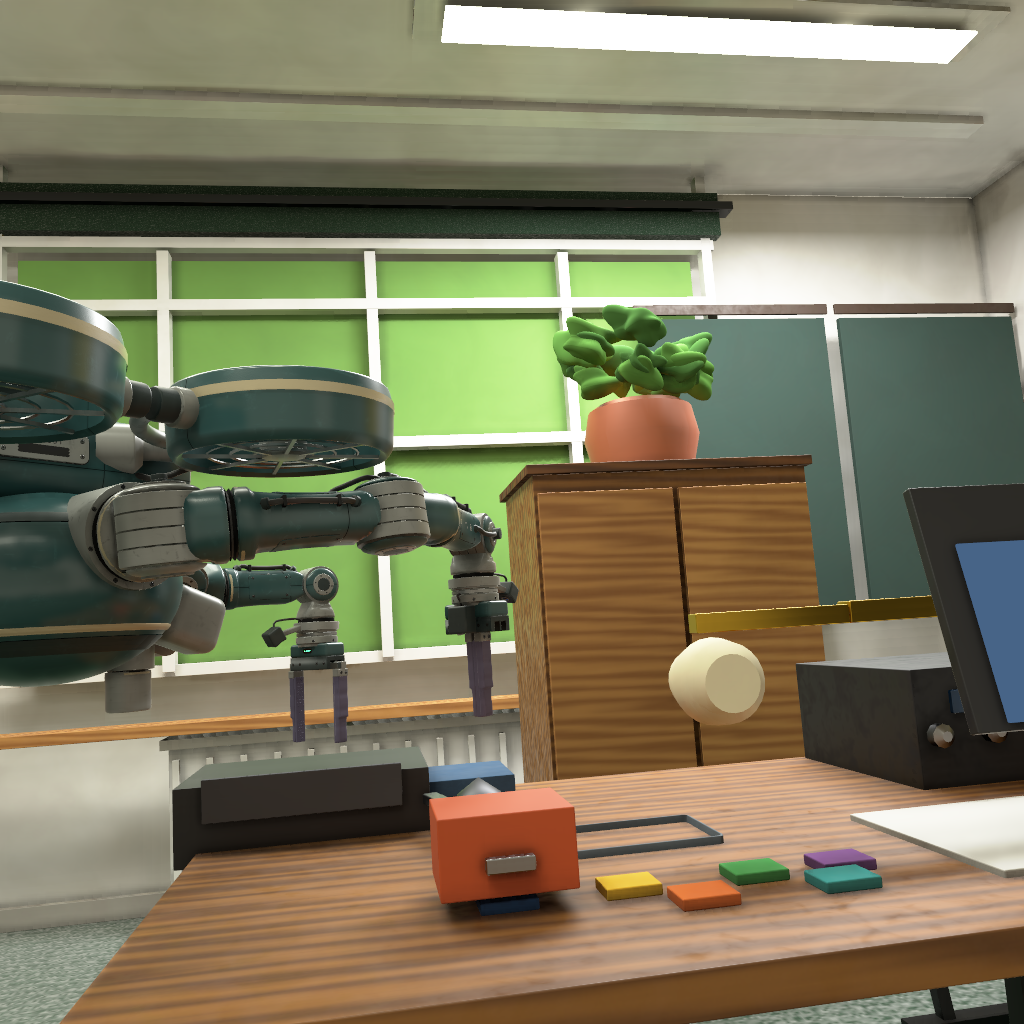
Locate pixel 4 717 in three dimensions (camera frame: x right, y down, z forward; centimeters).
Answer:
(-214.4, 86.8, 378.9)

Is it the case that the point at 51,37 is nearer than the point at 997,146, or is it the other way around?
the point at 51,37

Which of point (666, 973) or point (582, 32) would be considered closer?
point (666, 973)

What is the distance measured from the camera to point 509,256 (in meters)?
4.43

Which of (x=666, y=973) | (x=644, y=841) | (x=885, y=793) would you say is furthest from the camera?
(x=885, y=793)

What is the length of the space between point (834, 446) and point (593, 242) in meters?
1.52

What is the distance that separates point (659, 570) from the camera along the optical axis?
2770 millimetres

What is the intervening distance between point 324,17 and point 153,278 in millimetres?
1466

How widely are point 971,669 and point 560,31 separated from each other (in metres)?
2.94

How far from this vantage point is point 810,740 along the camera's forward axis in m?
1.70

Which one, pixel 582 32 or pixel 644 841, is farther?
pixel 582 32

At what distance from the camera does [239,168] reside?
410.1cm

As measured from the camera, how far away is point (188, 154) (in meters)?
3.96

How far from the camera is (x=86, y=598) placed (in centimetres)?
88.4

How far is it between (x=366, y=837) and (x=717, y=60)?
10.958ft

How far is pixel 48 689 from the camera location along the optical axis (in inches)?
150.81

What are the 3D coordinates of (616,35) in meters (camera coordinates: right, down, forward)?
(0.377, -1.720, 3.238)

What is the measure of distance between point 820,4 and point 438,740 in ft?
10.29

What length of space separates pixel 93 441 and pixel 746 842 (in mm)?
909

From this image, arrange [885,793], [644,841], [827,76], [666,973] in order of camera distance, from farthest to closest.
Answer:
[827,76], [885,793], [644,841], [666,973]

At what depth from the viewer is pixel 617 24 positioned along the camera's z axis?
317.9 cm

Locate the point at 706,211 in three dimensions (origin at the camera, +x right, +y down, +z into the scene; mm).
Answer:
(954, -1474, 4400)

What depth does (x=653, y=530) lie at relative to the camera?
9.136ft
